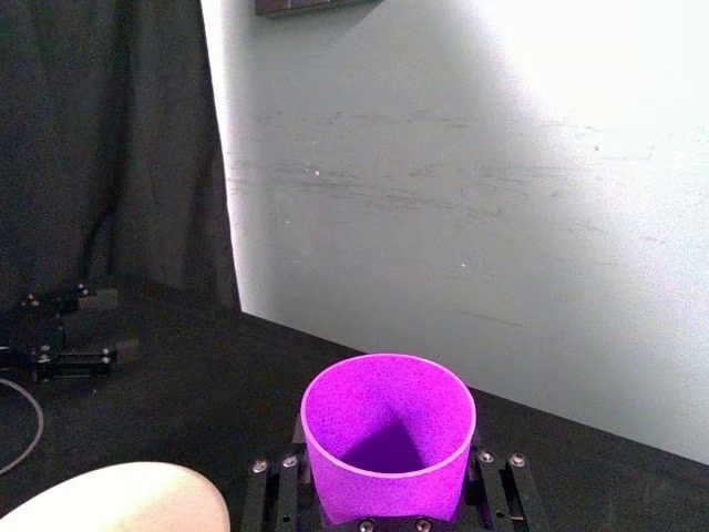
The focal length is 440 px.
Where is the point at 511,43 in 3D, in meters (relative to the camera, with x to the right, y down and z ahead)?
(0.231, -0.327, 0.635)

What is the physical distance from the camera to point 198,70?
2.831 feet

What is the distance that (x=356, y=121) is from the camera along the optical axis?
807 millimetres

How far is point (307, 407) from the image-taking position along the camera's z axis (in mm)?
144

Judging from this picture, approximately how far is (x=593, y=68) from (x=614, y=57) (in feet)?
0.085

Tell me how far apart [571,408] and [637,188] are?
0.377 m

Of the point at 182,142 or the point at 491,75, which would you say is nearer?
the point at 491,75

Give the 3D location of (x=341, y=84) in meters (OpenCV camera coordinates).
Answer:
(-0.022, -0.337, 0.805)

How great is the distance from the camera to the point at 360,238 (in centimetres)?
87.1

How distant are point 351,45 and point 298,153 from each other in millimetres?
231

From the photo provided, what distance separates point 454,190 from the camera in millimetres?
740

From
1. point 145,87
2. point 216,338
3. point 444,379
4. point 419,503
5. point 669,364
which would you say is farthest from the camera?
point 145,87

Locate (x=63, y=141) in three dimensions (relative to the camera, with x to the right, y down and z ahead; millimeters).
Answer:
(-518, -224, 772)

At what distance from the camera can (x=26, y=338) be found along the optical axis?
356mm

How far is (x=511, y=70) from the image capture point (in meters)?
0.644

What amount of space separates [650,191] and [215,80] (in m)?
0.869

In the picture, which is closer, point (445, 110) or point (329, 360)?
point (329, 360)

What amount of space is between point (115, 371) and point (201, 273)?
0.474 m

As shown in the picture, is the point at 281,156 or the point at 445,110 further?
the point at 281,156

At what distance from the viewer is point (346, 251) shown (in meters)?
0.898

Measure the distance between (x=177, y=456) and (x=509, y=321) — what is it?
56.4 cm

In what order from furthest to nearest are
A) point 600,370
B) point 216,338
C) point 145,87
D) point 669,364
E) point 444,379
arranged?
point 145,87 > point 600,370 > point 669,364 > point 216,338 > point 444,379

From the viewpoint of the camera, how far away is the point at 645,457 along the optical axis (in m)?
0.383
